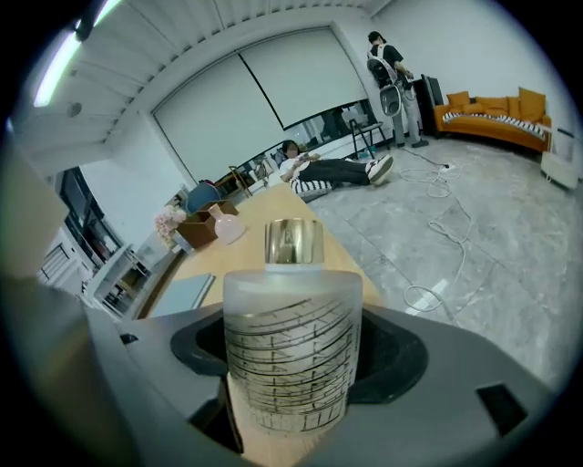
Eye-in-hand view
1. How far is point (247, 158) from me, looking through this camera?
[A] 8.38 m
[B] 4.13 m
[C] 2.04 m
C
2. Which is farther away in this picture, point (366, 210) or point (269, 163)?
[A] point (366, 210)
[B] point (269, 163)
B
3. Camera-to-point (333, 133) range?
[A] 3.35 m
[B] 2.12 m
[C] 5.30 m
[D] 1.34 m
B
